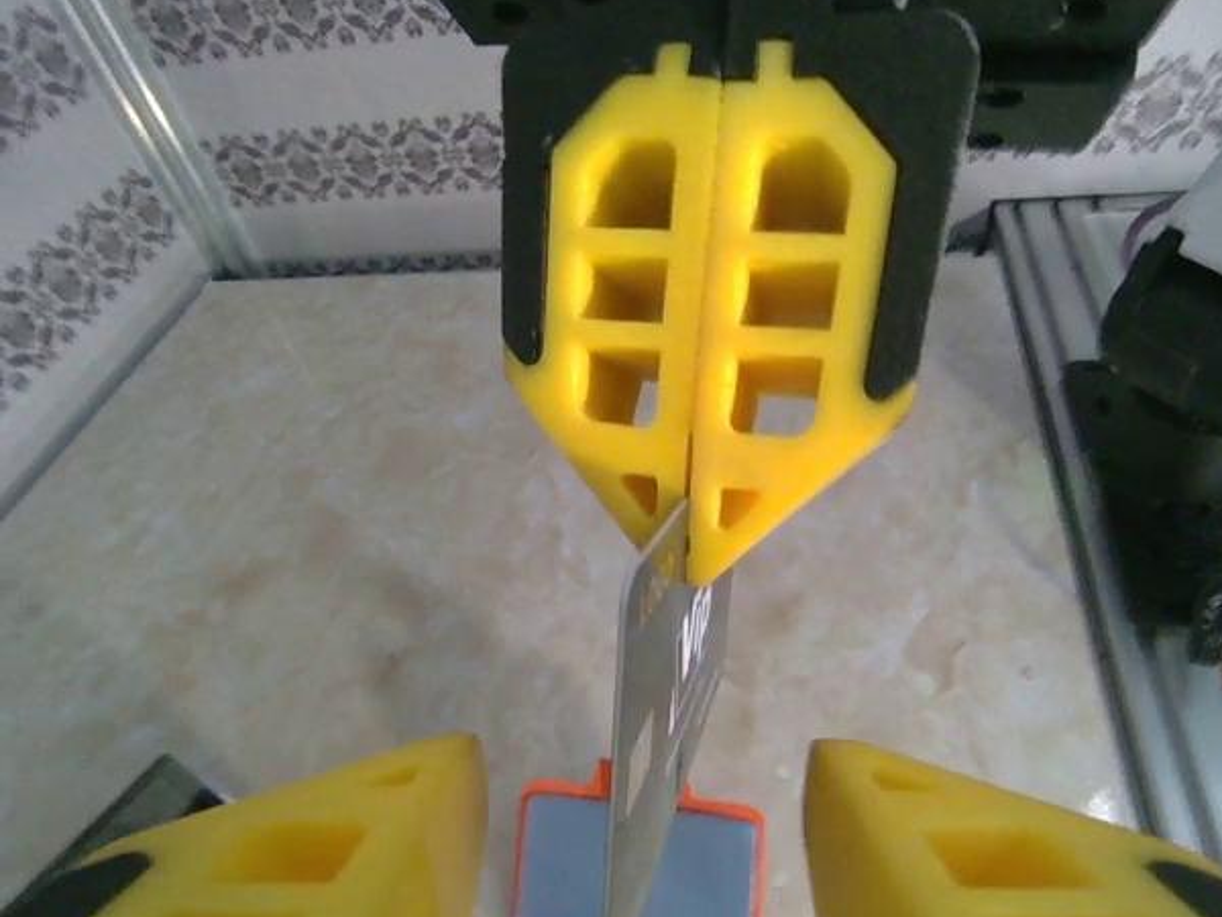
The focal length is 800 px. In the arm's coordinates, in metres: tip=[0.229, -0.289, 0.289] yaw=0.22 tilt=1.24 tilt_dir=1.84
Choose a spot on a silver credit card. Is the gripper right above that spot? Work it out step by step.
Silver credit card: at (662, 704)
Going straight down, the gripper lands at: (645, 778)
Offset right in the image: about 0.002 m
Offset up in the image: about 0.012 m
Image right, in the arm's axes = (cos(yaw), sin(yaw)) = (cos(0.22), sin(0.22)) = (0.976, 0.218)
Image up, in the arm's axes = (-sin(yaw), cos(yaw)) = (-0.218, 0.976)
Move = offset right * image right + offset up * image up = 0.002 * (0.976, 0.218) + 0.012 * (-0.218, 0.976) = (-0.001, 0.012) m
New position = tip + move = (0.229, -0.289) + (-0.001, 0.012) = (0.228, -0.277) m
Length of the move = sqrt((-0.001)^2 + 0.012^2) = 0.012 m
Lined up (within 0.02 m)? 0.012 < 0.02, so yes
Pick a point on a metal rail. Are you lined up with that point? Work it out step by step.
Metal rail: at (1086, 475)
Going straight down, the gripper lands at: (645, 778)
Offset right in the image: about 0.217 m
Offset up in the image: about 0.288 m
Image right, in the arm's axes = (cos(yaw), sin(yaw)) = (cos(0.22), sin(0.22)) = (0.976, 0.218)
Image up, in the arm's axes = (-sin(yaw), cos(yaw)) = (-0.218, 0.976)
Move = offset right * image right + offset up * image up = 0.217 * (0.976, 0.218) + 0.288 * (-0.218, 0.976) = (0.149, 0.328) m
New position = tip + move = (0.229, -0.289) + (0.149, 0.328) = (0.378, 0.039) m
Length of the move = sqrt(0.149^2 + 0.328^2) = 0.360 m
Lined up (within 0.02 m)? 0.360 >= 0.02, so no
